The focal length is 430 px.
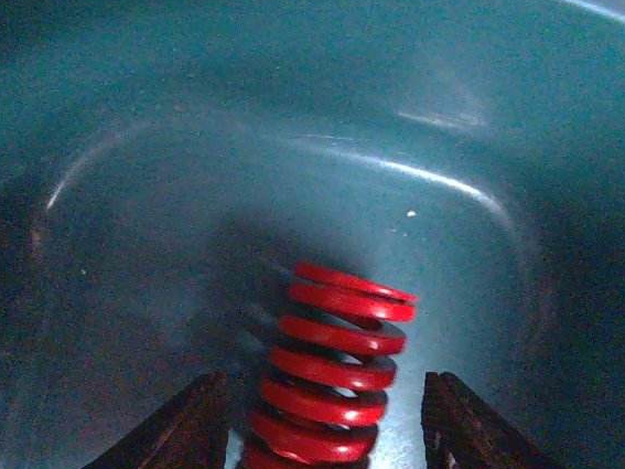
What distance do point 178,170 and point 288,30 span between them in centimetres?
4.7

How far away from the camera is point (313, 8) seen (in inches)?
2.80

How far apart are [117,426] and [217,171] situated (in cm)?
6.7

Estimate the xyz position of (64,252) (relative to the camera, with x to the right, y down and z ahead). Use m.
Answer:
(-0.059, 0.004, 0.103)

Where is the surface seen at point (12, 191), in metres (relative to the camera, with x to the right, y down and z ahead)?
(-0.064, -0.009, 0.092)

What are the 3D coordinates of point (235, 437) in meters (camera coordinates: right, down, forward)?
(-0.020, 0.052, 0.109)

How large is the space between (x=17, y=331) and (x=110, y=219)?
33 mm

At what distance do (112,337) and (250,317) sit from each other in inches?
1.32

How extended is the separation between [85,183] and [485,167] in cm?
9.8

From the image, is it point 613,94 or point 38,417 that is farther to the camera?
point 38,417

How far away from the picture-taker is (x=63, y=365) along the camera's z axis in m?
0.103

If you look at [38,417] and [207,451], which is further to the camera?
[38,417]

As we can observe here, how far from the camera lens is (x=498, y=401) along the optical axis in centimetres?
11.9

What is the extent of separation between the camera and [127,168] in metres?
0.106

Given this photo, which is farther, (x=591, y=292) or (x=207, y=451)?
(x=591, y=292)

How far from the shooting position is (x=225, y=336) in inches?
4.31

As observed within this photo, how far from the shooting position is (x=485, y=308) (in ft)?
0.393

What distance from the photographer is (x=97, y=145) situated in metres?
0.104

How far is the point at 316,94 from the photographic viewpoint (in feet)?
0.322

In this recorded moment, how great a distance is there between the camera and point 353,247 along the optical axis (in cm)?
11.5

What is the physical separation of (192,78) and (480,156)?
70mm
